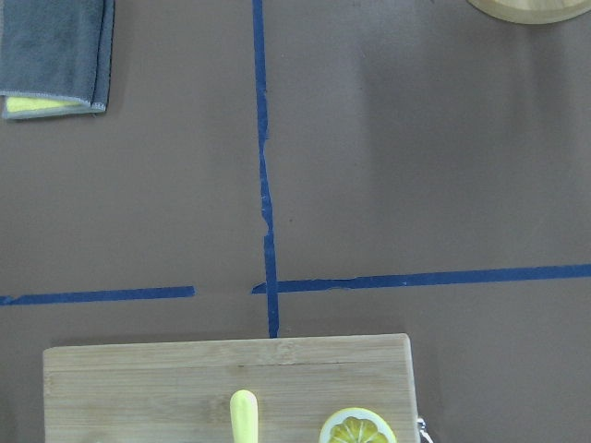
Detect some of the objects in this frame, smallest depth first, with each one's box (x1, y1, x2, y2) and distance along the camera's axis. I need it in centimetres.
yellow handle utensil: [230, 389, 259, 443], 34.4 cm
wooden cutting board: [43, 334, 418, 443], 36.4 cm
blue-gray cloth: [0, 0, 115, 118], 41.8 cm
yellow cloth: [6, 96, 79, 113], 42.9 cm

